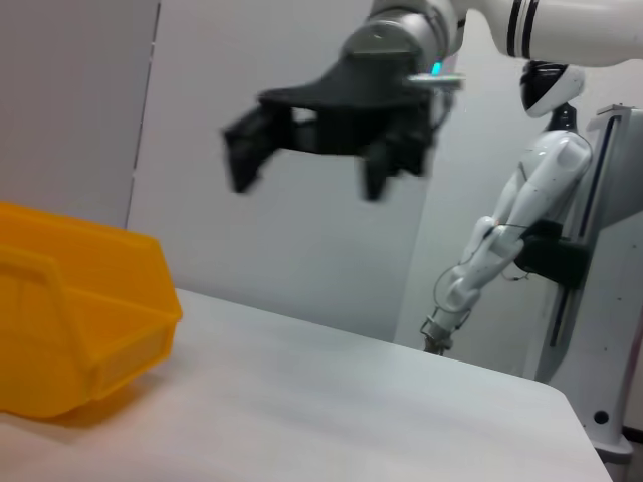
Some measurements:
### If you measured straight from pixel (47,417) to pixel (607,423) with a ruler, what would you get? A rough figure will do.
about 183 centimetres

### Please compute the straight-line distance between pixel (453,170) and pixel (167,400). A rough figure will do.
about 200 centimetres

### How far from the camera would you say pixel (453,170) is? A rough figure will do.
about 234 centimetres

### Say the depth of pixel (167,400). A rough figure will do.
about 50 centimetres

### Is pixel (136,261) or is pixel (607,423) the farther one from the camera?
pixel (607,423)

